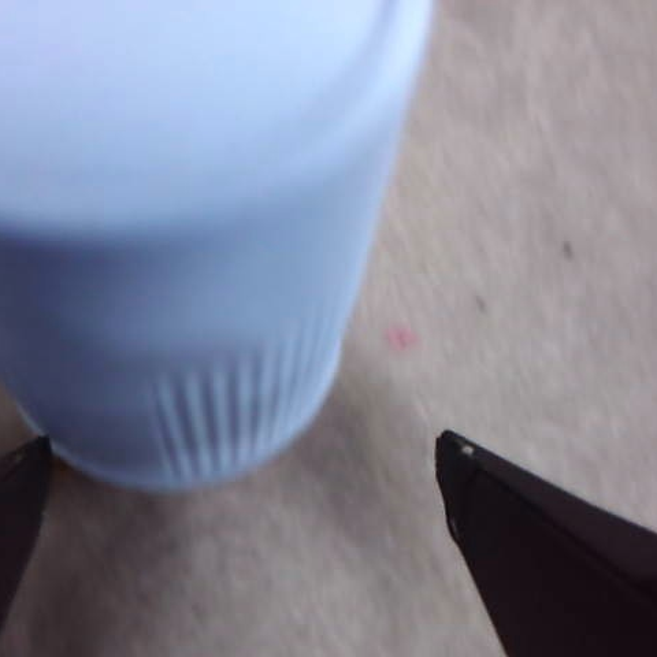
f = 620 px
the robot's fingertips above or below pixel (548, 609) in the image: above
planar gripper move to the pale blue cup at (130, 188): 1.2 cm left and 6.2 cm up
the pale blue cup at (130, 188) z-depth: 6.7 cm
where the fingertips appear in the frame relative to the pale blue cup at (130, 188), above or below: below
